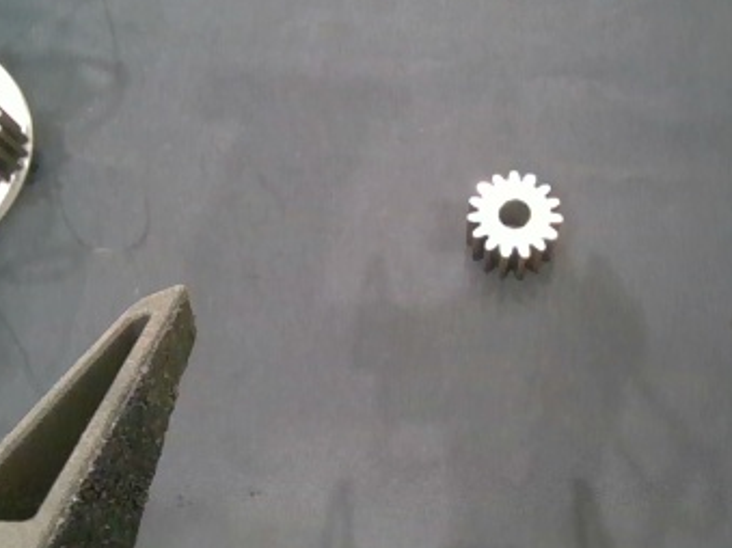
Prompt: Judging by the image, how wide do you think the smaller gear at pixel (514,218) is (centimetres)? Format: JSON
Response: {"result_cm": 3.9}

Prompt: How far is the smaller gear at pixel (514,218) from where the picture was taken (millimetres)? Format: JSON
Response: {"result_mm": 323}

